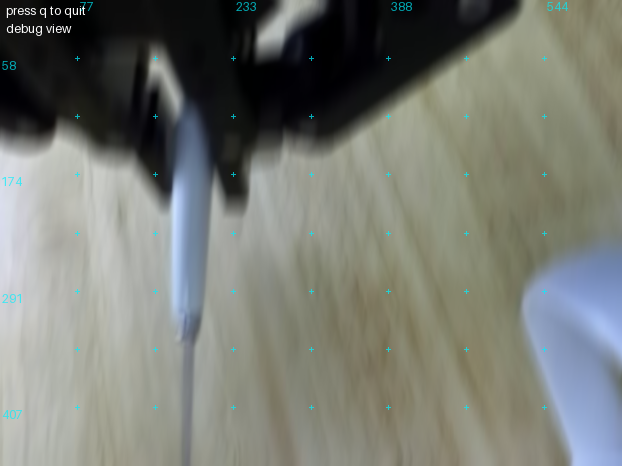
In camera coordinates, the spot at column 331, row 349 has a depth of 18.6 centimetres.
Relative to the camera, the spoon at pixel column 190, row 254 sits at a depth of 15.9 centimetres.
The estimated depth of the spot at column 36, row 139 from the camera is 12.0 centimetres.
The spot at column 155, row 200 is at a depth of 21.8 centimetres.
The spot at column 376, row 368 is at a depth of 18.2 centimetres.
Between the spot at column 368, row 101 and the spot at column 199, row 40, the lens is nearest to the spot at column 199, row 40.
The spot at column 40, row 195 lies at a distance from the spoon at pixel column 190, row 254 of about 11.0 centimetres.
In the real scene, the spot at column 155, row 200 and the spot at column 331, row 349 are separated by 9.5 centimetres, point to point.
